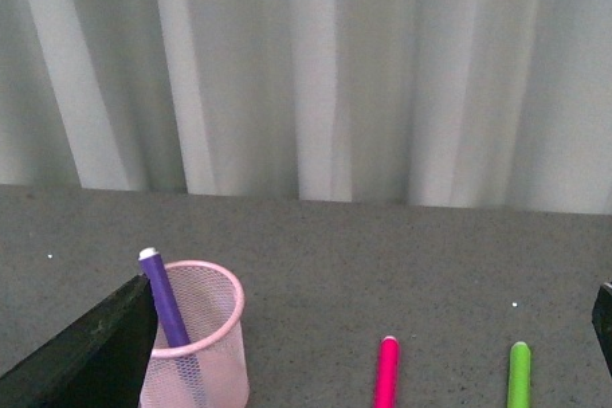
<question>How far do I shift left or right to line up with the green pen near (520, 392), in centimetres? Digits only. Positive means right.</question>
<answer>13.9</answer>
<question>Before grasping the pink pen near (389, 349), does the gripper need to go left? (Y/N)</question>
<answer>N.</answer>
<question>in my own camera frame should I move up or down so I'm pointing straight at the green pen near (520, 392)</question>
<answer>down</answer>
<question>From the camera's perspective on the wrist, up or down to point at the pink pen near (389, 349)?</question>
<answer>down</answer>
